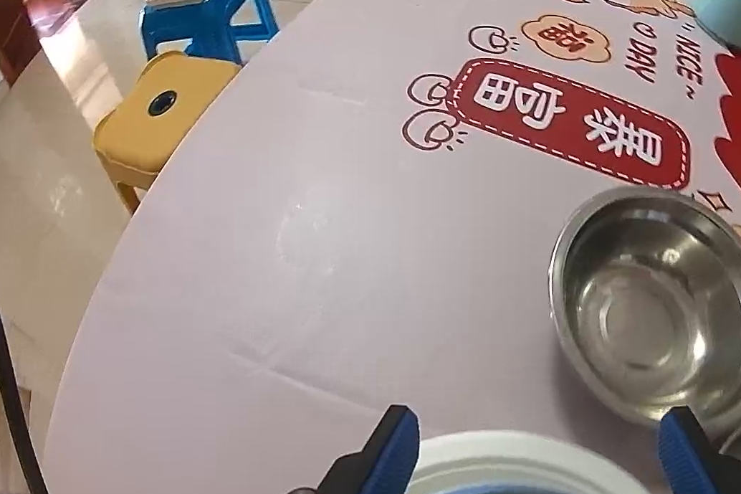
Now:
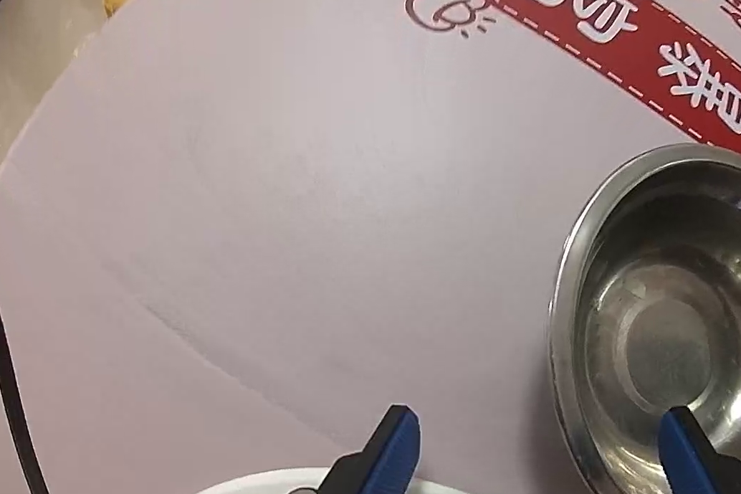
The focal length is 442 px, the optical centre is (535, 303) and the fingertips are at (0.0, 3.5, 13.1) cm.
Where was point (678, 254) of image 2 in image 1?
[625, 260]
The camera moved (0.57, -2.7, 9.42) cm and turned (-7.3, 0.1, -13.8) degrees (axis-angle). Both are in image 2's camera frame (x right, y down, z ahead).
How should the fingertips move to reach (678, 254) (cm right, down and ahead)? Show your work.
Same point in image 1: (625, 260)
Lens distortion: too large to triangulate
Depth by eye ≈ 18.6 cm
Right of the camera ≈ 6.3 cm
Down from the camera ≈ -2.1 cm
From the fingertips = (right, down, depth) - fingertips = (6.3, -2.1, 18.6) - (0.0, 3.5, 13.1) = (6.3, -5.6, 5.5) cm
Between the fingers? no
